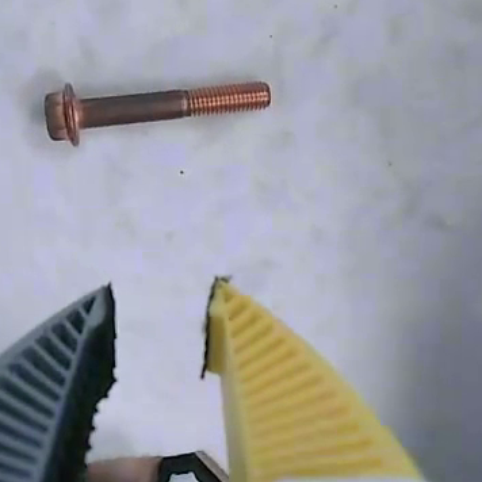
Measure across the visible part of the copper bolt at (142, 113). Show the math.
Actual size ≈ 6.8 cm
Edge pixels: (45, 115), (235, 112)
Size in the image = √((235 - 45)² + (115 - 112)²) = 190 px
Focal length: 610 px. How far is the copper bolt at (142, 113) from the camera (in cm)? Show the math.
Depth = focal length × actual size / size in the image = 610 × 6.8 / 190 = 21.8 cm
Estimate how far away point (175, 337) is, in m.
0.251
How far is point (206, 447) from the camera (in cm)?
26.5
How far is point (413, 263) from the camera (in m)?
0.241
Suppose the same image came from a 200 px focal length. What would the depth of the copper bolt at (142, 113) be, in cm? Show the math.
Depth = focal length × actual size / size in the image = 200 × 6.8 / 190 = 7.2 cm
